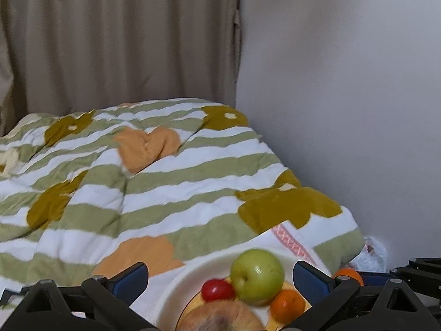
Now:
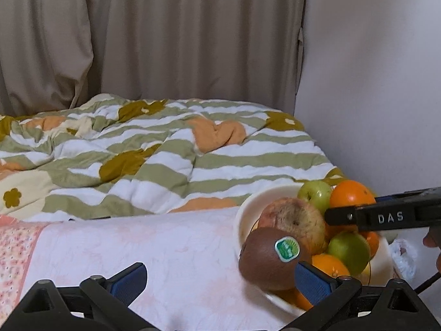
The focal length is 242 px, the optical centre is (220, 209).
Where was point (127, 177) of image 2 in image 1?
[52, 225]
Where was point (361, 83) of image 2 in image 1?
[309, 66]
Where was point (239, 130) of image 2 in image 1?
[172, 138]
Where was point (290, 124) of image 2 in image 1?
[231, 119]
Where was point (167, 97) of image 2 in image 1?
[96, 107]
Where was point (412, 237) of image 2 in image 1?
[378, 232]
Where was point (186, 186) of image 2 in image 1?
[118, 221]
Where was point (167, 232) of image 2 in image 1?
out of view
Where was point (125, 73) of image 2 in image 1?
[50, 87]
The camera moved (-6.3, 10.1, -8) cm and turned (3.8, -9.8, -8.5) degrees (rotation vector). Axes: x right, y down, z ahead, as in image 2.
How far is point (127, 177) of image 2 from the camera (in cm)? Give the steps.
Same point in image 1: (52, 225)
Lens distortion: too large to triangulate
Depth ≈ 59.4 cm
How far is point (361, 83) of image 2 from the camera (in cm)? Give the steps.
Same point in image 1: (309, 66)
Lens distortion: too large to triangulate
Depth ≈ 72.8 cm
